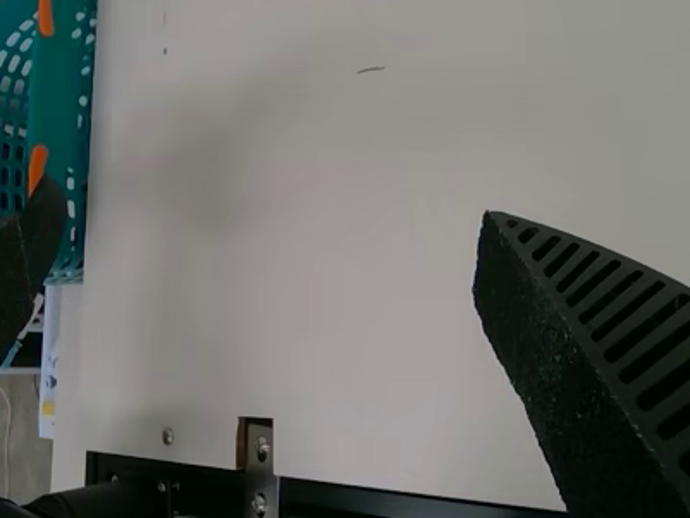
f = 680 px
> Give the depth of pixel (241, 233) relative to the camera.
0.544 m
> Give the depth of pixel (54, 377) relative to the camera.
1.225 m
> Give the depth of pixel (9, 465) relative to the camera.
2.207 m
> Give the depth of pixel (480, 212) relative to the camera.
0.415 m
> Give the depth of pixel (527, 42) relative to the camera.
0.407 m
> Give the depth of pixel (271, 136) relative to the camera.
0.534 m
